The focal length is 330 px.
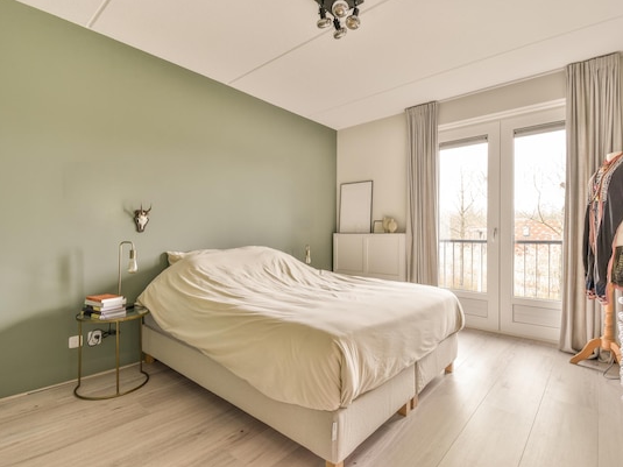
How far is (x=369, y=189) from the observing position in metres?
4.67

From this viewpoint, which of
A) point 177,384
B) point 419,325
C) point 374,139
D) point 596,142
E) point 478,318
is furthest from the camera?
point 374,139

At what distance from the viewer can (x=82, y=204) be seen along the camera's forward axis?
2.50 m

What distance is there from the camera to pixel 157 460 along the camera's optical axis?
5.23 feet

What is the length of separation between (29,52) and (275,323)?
261cm

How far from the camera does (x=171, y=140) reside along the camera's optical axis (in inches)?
121

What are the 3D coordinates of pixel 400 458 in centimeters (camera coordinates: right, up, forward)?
(44, -113, 165)

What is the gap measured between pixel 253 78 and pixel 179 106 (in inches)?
31.4

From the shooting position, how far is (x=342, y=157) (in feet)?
16.5

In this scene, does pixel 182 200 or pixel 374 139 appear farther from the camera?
pixel 374 139

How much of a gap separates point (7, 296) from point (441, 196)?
433 centimetres

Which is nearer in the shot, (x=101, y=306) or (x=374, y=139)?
(x=101, y=306)

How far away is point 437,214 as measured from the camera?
13.2ft

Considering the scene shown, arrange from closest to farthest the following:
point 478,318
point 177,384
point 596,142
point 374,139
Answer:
point 177,384 → point 596,142 → point 478,318 → point 374,139

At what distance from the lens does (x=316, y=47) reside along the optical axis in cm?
279

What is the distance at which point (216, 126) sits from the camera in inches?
135

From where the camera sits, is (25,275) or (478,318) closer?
(25,275)

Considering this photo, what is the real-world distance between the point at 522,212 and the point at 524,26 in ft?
5.99

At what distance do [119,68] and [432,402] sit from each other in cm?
356

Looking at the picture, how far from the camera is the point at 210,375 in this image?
6.89 feet

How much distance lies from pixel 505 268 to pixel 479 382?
63.2 inches

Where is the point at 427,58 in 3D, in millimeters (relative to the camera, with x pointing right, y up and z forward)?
(1047, 1577, 2996)

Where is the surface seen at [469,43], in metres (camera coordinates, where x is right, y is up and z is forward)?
(1.31, 1.58, 2.77)
